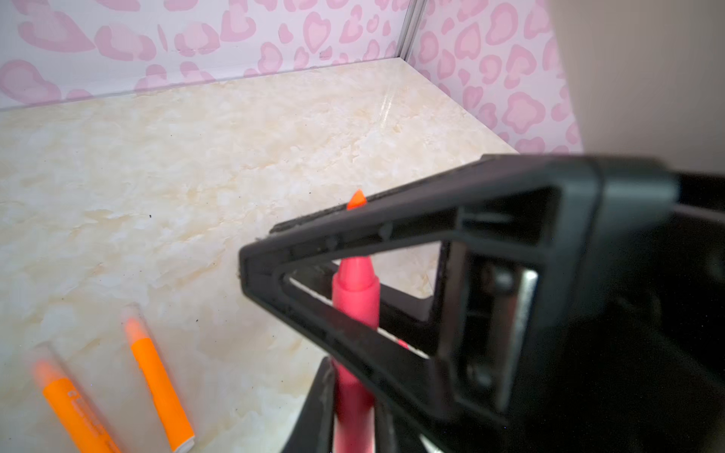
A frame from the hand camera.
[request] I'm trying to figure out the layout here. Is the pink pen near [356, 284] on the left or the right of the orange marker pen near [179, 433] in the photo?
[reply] right
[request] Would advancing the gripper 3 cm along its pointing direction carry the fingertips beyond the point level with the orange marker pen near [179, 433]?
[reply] No
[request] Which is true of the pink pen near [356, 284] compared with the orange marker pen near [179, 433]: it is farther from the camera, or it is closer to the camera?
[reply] closer
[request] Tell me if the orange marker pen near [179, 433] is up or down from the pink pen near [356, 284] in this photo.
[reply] down
